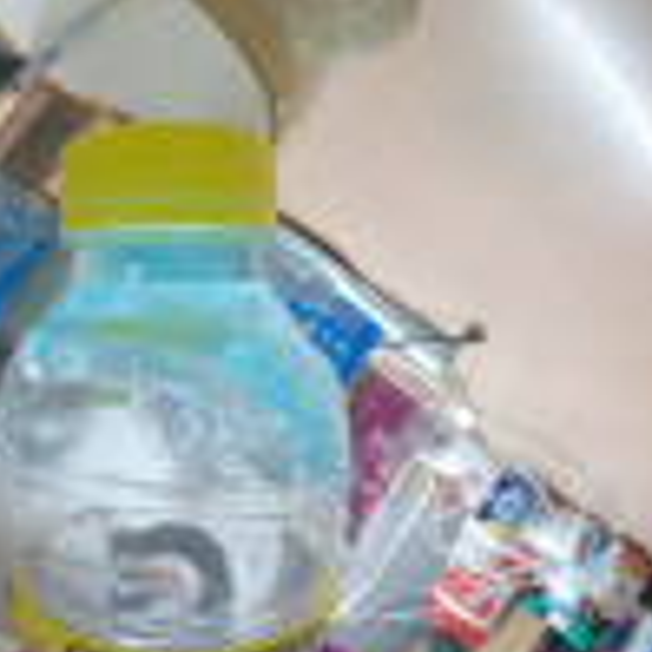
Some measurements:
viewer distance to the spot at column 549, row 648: 63.5 cm.
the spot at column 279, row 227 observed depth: 38.7 cm.
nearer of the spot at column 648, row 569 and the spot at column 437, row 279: The spot at column 437, row 279.
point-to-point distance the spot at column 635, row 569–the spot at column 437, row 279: 38.6 cm.
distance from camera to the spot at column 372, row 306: 40.7 cm.
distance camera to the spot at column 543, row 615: 62.3 cm.
